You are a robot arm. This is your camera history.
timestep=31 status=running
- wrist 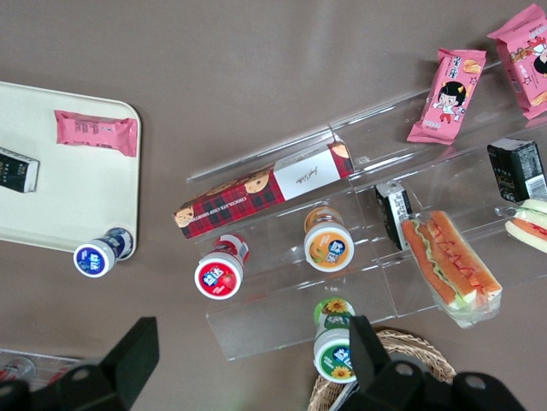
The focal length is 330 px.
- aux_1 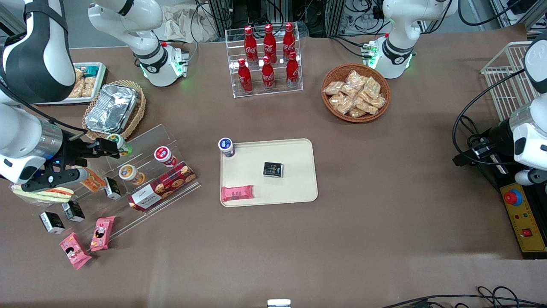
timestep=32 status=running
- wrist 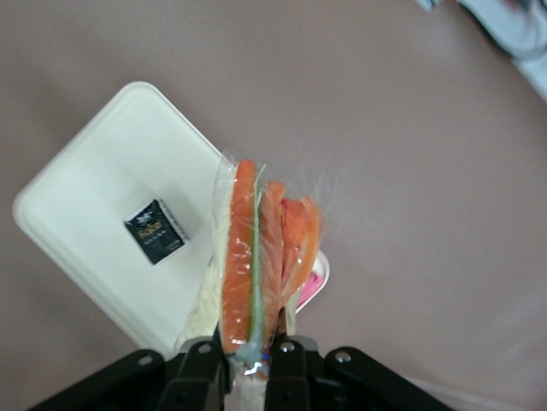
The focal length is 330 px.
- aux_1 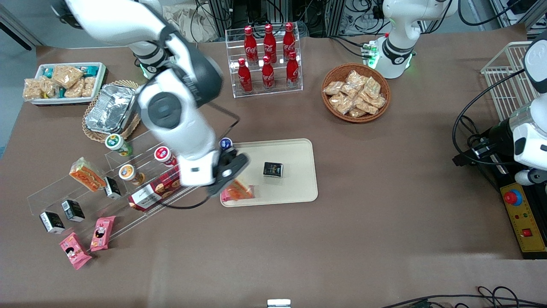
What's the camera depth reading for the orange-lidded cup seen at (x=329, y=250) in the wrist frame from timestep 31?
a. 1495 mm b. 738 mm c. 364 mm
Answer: c
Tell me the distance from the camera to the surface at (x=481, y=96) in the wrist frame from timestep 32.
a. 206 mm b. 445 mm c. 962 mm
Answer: b
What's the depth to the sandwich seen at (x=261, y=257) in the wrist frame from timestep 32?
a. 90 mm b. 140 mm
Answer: b
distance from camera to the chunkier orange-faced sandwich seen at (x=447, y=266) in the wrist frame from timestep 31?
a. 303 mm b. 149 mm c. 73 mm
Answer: a
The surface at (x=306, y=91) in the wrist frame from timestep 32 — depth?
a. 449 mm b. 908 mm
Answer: a
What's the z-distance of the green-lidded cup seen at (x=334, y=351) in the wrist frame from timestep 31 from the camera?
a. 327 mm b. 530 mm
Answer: a
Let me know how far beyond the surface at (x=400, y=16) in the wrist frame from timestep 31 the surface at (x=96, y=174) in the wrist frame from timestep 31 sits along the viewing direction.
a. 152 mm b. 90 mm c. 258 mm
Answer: b
